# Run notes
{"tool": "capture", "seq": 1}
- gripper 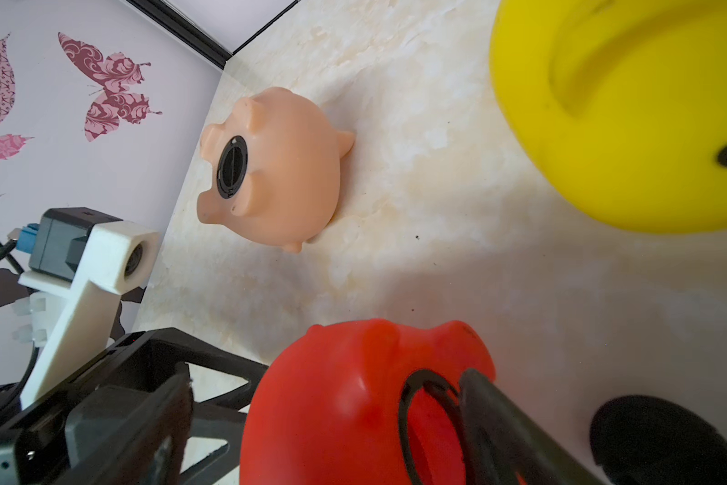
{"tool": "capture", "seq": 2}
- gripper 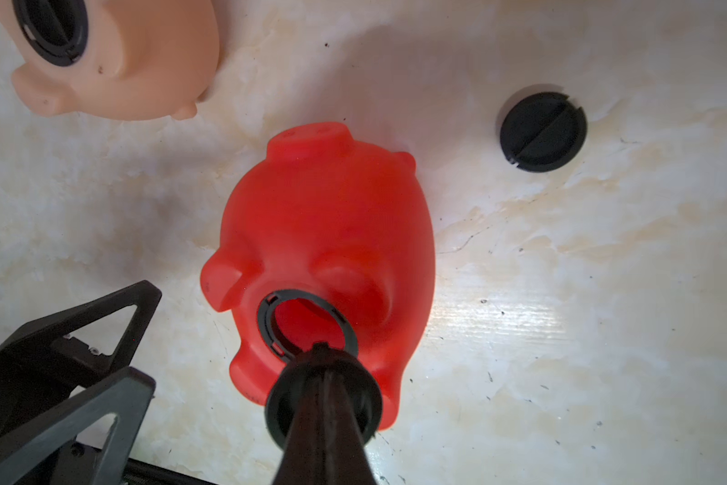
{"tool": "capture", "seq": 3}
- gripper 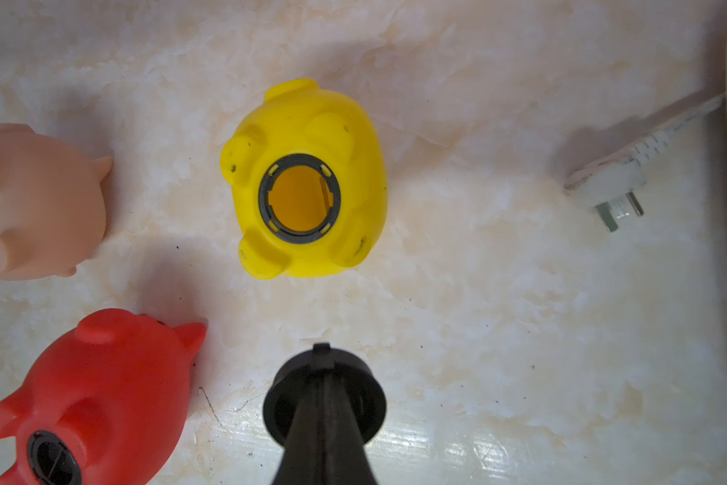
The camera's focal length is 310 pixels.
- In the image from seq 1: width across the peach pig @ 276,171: 11.6 cm
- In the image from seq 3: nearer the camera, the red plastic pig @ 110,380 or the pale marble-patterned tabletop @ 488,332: the red plastic pig
